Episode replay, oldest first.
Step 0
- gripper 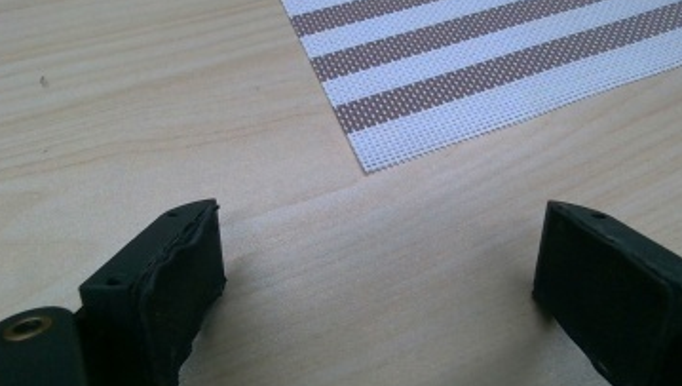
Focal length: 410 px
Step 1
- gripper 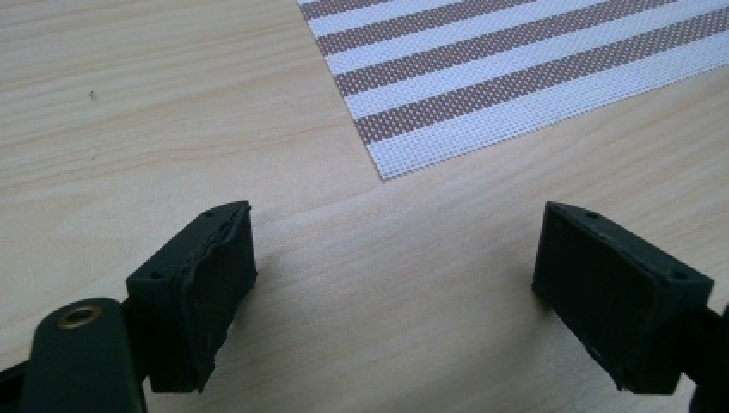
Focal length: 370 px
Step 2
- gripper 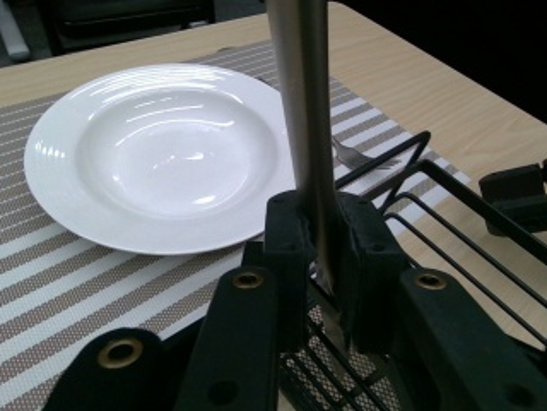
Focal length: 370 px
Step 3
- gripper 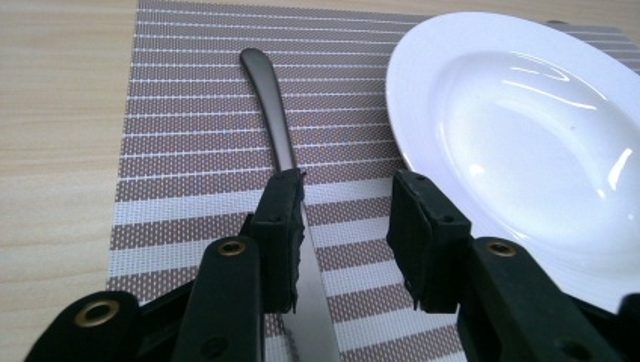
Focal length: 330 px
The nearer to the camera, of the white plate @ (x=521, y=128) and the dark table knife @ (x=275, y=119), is the dark table knife.
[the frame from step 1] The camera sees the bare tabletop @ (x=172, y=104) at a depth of 133 millimetres.
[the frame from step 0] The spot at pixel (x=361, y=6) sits 154 millimetres from the camera.
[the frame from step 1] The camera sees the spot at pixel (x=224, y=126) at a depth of 128 millimetres.
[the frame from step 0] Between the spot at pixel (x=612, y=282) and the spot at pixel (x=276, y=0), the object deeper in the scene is the spot at pixel (x=276, y=0).
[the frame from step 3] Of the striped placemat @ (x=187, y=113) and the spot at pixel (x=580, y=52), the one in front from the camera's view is the striped placemat @ (x=187, y=113).
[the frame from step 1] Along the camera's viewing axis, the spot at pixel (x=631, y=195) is 116 millimetres out.
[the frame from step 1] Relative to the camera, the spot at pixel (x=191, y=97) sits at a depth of 135 millimetres.
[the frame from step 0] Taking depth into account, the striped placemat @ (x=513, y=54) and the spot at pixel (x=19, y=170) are 160 millimetres apart.
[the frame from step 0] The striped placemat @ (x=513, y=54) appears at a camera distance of 142 millimetres.
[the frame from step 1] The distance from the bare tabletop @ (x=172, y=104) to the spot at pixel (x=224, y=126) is 23 millimetres.
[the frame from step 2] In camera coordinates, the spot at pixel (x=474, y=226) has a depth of 308 millimetres.
